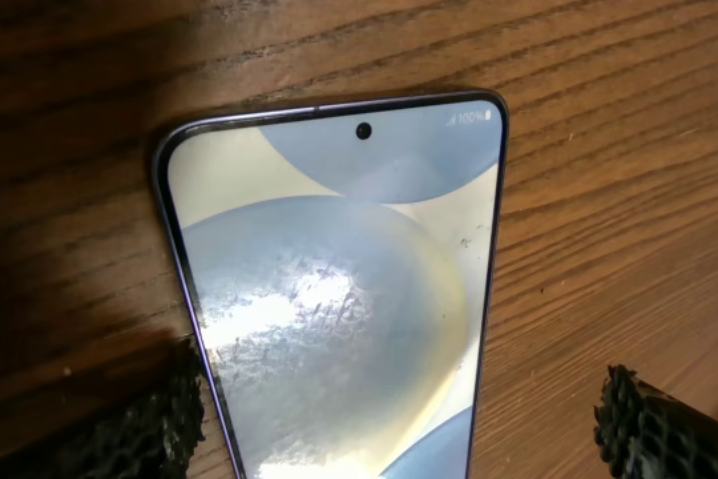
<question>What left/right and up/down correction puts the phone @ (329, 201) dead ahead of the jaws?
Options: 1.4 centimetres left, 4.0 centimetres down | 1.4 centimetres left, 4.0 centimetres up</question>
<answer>1.4 centimetres left, 4.0 centimetres up</answer>
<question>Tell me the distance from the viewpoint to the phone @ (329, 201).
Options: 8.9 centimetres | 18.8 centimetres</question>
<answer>8.9 centimetres</answer>
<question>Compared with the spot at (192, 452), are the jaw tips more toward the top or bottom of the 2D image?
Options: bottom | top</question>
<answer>top</answer>
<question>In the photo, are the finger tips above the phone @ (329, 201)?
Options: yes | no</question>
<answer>no</answer>
